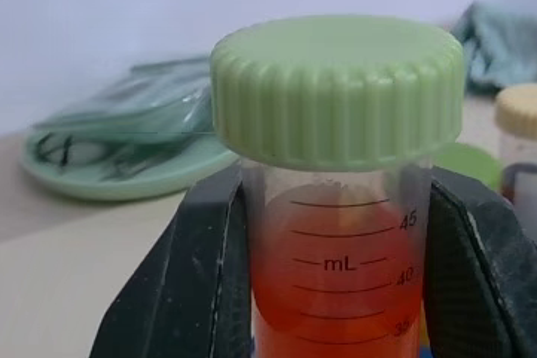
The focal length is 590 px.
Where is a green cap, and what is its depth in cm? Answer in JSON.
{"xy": [347, 92], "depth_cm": 6.6}
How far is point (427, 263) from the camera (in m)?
0.09
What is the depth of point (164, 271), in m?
0.07
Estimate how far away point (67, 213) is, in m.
0.41
